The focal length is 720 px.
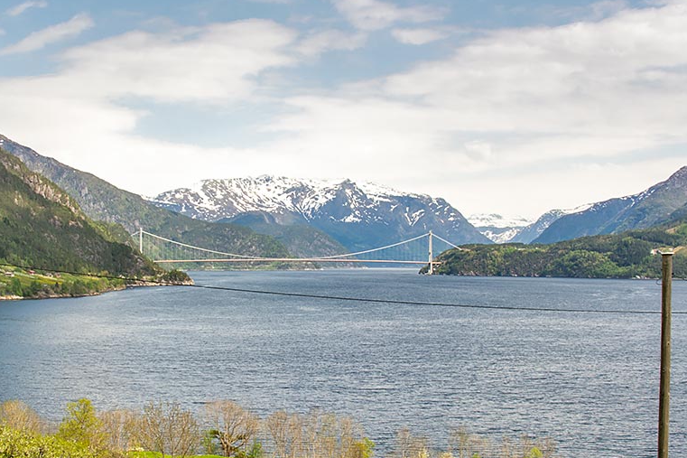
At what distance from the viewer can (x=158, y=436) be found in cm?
5953

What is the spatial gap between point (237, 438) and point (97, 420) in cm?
1458

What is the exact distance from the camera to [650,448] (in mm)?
69918

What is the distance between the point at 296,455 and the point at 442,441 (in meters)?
14.5

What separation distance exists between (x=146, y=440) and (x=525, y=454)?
112 feet

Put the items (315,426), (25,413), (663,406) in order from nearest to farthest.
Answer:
(663,406), (25,413), (315,426)

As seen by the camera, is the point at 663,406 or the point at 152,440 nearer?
the point at 663,406

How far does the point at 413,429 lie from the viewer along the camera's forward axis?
243 ft

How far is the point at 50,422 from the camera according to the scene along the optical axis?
70.1 m

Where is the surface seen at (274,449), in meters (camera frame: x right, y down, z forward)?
(-6.97, 22.40, 71.49)

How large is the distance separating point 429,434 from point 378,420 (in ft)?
22.7

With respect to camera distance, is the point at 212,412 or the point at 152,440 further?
the point at 212,412

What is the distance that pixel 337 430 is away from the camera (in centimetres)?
7233

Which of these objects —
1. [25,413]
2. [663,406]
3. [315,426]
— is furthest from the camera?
[315,426]

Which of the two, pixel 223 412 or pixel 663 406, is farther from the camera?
pixel 223 412

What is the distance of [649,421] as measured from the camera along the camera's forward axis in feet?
260

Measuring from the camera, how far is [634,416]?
8106 cm

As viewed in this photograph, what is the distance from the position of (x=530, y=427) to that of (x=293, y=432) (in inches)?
969

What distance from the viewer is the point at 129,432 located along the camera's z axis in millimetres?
64595

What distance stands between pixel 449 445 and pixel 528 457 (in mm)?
9145

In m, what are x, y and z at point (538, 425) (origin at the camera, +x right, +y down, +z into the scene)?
(20.38, 20.63, 75.91)

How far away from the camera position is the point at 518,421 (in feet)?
252

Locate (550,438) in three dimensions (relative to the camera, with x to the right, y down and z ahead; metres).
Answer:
(19.60, 20.01, 68.86)
